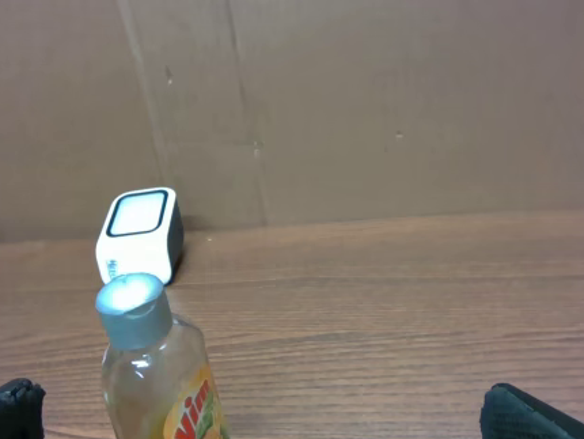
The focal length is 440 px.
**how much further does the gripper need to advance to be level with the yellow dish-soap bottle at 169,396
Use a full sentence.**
Projected onto the approach axis, the distance from the fingertips to the yellow dish-soap bottle at 169,396 comes to 0.091 meters.

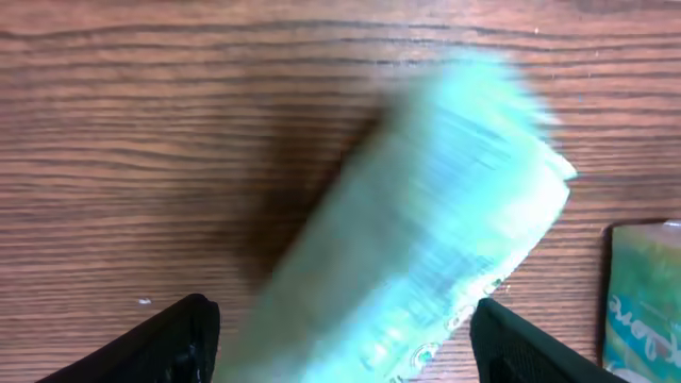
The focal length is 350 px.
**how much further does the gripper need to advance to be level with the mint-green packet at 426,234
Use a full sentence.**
Projected onto the approach axis, the distance from the fingertips to the mint-green packet at 426,234 comes to 0.030 meters.

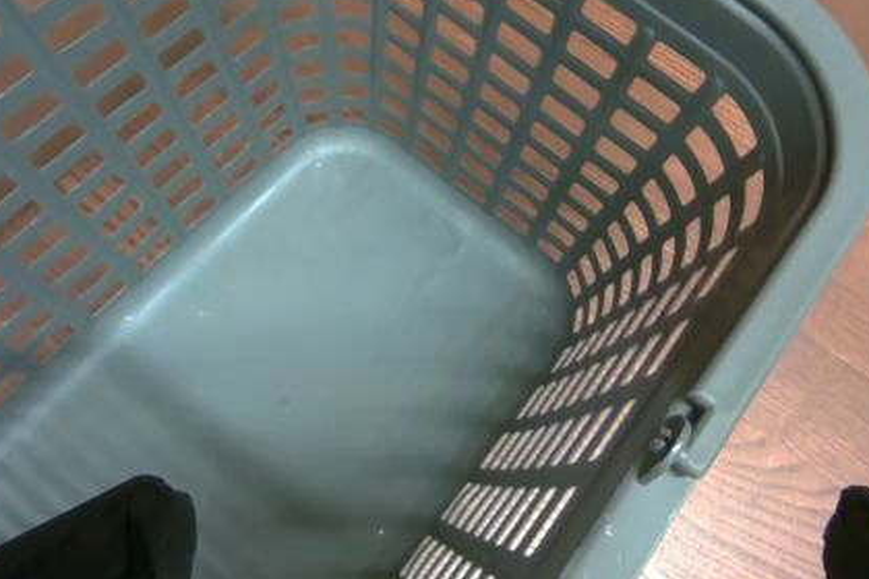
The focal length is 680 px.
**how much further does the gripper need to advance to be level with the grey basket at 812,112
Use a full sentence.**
Projected onto the approach axis, the distance from the fingertips to the grey basket at 812,112 comes to 0.161 meters.

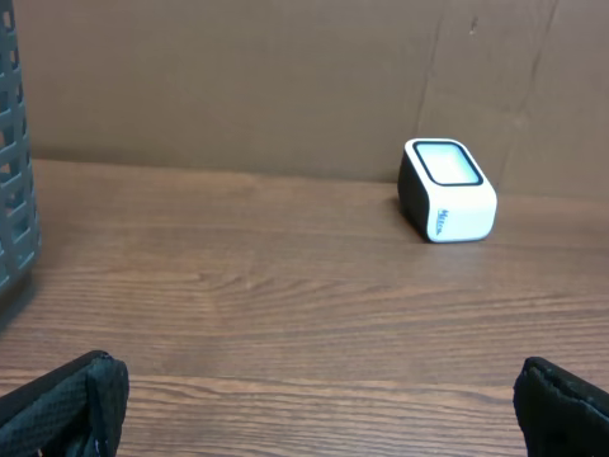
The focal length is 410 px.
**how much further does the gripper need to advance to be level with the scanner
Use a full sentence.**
Projected onto the approach axis, the distance from the fingertips to the scanner comes to 0.373 meters.

